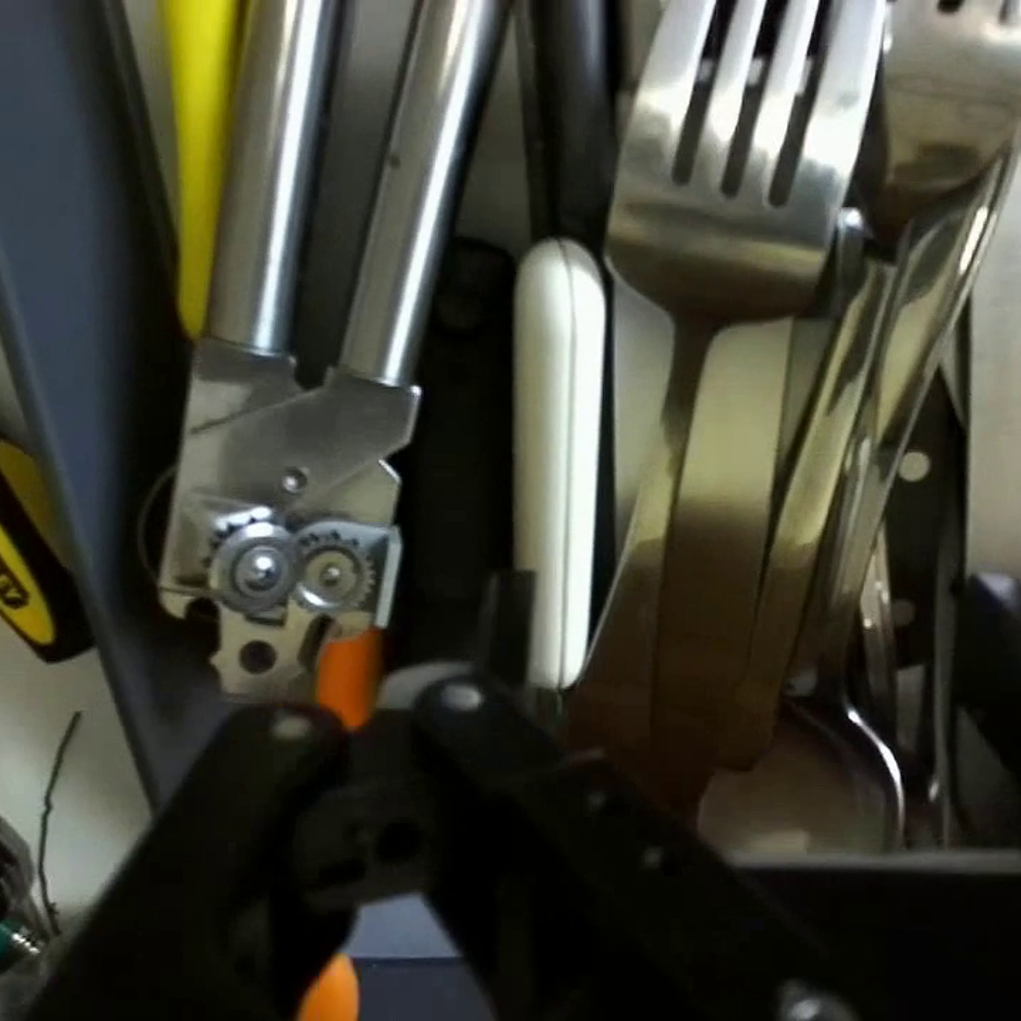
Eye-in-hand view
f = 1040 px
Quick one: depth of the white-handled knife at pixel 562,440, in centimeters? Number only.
23.2
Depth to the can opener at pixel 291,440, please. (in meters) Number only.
0.228
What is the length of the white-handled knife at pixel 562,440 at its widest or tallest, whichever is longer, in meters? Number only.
0.109
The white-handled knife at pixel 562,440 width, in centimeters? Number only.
2.0
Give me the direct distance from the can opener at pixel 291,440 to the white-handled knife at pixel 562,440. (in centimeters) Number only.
5.9
